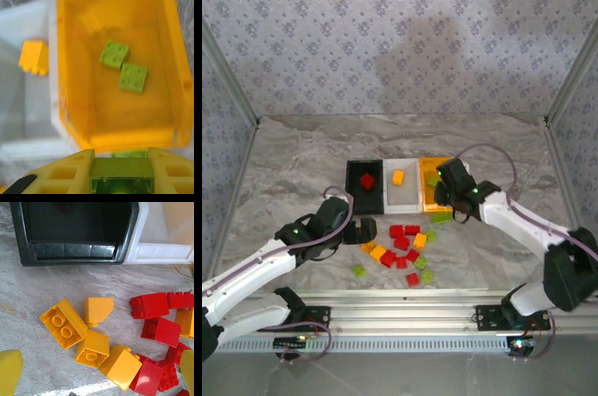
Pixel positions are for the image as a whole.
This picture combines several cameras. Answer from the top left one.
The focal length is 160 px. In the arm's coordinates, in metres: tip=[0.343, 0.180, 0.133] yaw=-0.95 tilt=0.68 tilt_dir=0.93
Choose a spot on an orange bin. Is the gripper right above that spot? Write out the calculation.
Orange bin: pixel (131, 139)
Going straight down, the gripper lands at: (121, 156)
Error right in the image ≈ -0.007 m (measured in the arm's xy plane; from this camera angle, the point appears right of the landing spot)
Error up in the image ≈ 0.005 m
Image right, in the arm's axes = (cos(yaw), sin(yaw)) = (cos(-0.95), sin(-0.95)) = (0.582, -0.813)
Image up, in the arm's axes = (-sin(yaw), cos(yaw)) = (0.813, 0.582)
Move = error right × image right + error up × image up = -0.007 × (0.582, -0.813) + 0.005 × (0.813, 0.582) = (0.000, 0.009) m
Target = tip + move = (0.343, 0.180) + (0.000, 0.009) = (0.343, 0.189) m
Distance to move = √(0.000² + 0.009²) = 0.009 m
Lined up (within 0.02 m)? 0.009 < 0.02, so yes
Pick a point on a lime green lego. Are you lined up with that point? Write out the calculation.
Lime green lego: pixel (121, 170)
Going straight down, the gripper lands at: (121, 156)
Error right in the image ≈ 0.005 m
Error up in the image ≈ -0.002 m
Image right, in the arm's axes = (cos(yaw), sin(yaw)) = (cos(-0.95), sin(-0.95)) = (0.582, -0.813)
Image up, in the arm's axes = (-sin(yaw), cos(yaw)) = (0.813, 0.582)
Move = error right × image right + error up × image up = 0.005 × (0.582, -0.813) + (-0.002) × (0.813, 0.582) = (0.001, -0.005) m
Target = tip + move = (0.343, 0.180) + (0.001, -0.005) = (0.344, 0.175) m
Distance to move = √(0.001² + (-0.005)²) = 0.005 m
Lined up (within 0.02 m)? 0.005 < 0.02, so yes
